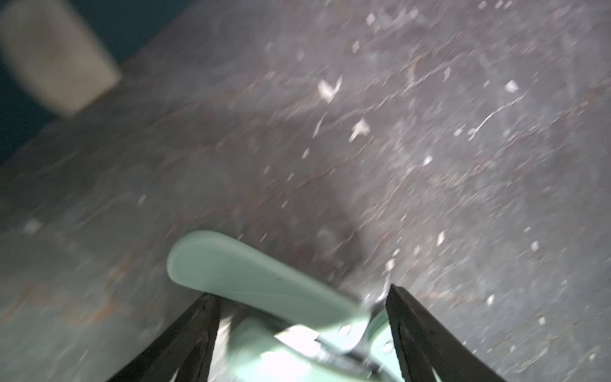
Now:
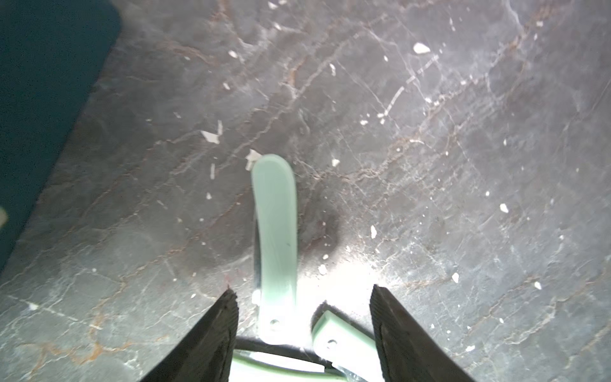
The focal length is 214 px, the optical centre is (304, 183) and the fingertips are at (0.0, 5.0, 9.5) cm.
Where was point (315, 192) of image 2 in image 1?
[405, 183]
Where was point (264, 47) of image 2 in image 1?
[400, 25]
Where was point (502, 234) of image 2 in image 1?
[530, 268]
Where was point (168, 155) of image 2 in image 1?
[278, 92]
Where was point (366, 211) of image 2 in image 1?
[440, 216]
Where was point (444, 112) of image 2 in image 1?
[514, 147]
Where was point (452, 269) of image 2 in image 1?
[490, 291]
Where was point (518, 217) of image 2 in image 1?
[542, 256]
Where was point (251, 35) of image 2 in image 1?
[393, 8]
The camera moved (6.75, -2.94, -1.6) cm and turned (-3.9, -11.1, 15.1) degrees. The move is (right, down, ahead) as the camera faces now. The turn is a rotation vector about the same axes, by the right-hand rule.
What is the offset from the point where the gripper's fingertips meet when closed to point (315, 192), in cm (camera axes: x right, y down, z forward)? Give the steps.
Match in image 1: (405, 183)
Lens distortion: small
Without the rotation = (405, 183) rotated by (3.9, 11.1, -15.1) degrees = (456, 132)
Shift in x = 456 - 315 = 141 px
Pixels from centre = 456 - 304 = 152 px
Depth = (focal length * move right - pixels from centre * move ahead) / shift = (214 * 6.75 - 152 * (-1.6)) / 141 = (1444.5 - (-243.2)) / 141 = 1687.7 / 141 = 12.0 cm
Right of the camera = (x - centre x) * depth / focal length = (315 - 304) * 12.0 / 214 = 0.6 cm
Down from the camera = (y - centre y) * depth / focal length = (192 - 183) * 12.0 / 214 = 0.5 cm
From the fingertips = (right, down, depth) - fingertips = (0.6, 0.5, 12.0) - (0.0, 5.0, 9.5) = (0.6, -4.5, 2.5) cm
Between the fingers? no
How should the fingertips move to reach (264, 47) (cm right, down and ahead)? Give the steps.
Match in image 1: (400, 25)
Lens distortion: small
Without the rotation = (400, 25) rotated by (3.9, 11.1, -15.1) degrees = (406, -45)
Shift in x = 406 - 264 = 142 px
Pixels from centre = 406 - 304 = 102 px
Depth = (focal length * move right - pixels from centre * move ahead) / shift = (214 * 6.75 - 102 * (-1.6)) / 142 = (1444.5 - (-163.2)) / 142 = 1607.7 / 142 = 11.3 cm
Right of the camera ≈ -2.1 cm
Down from the camera ≈ -6.7 cm
From the fingertips = (right, down, depth) - fingertips = (-2.1, -6.7, 11.3) - (0.0, 5.0, 9.5) = (-2.1, -11.7, 1.8) cm
Between the fingers? no
